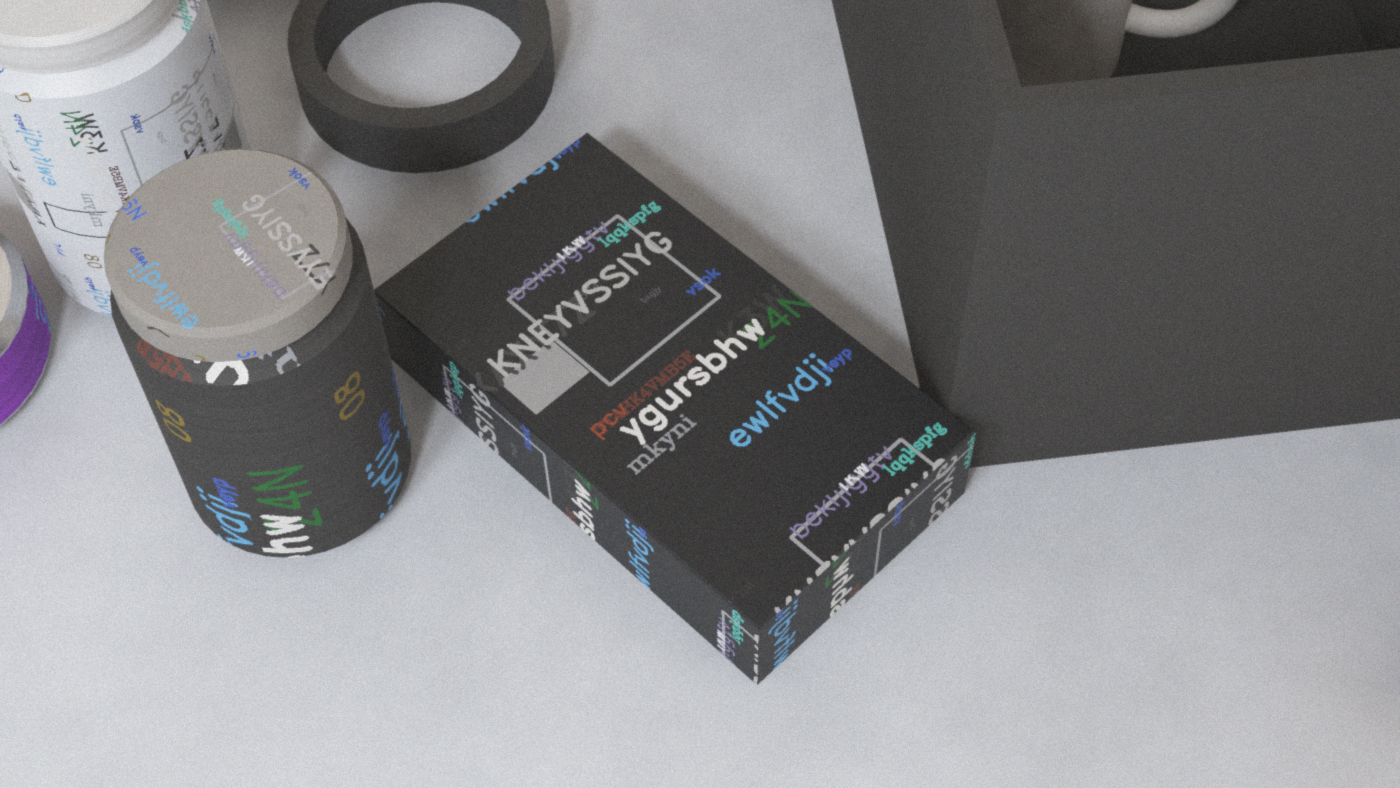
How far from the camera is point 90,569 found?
0.624 meters

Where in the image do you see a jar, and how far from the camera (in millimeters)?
[260, 350], 535 millimeters

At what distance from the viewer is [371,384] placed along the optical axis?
58.0cm

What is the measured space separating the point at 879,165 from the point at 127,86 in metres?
0.254

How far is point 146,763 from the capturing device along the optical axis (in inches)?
23.09

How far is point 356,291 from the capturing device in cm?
55.5

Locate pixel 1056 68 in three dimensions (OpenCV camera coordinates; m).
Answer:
(0.127, -0.116, 0.706)

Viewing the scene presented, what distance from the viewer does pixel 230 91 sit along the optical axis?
63.9cm

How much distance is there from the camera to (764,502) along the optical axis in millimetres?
591

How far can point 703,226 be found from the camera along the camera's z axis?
2.133 feet

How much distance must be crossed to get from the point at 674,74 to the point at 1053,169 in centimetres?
24.8

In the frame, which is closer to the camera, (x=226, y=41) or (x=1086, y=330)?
(x=1086, y=330)

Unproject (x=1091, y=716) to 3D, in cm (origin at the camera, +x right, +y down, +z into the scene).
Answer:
(11.6, 9.6, 59.1)

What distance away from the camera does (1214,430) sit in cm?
64.0

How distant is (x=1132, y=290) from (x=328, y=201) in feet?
0.751

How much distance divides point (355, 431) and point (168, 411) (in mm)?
54

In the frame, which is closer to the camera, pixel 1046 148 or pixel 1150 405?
pixel 1046 148

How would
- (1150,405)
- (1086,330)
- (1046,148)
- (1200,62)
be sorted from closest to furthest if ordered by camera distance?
(1046,148), (1086,330), (1150,405), (1200,62)
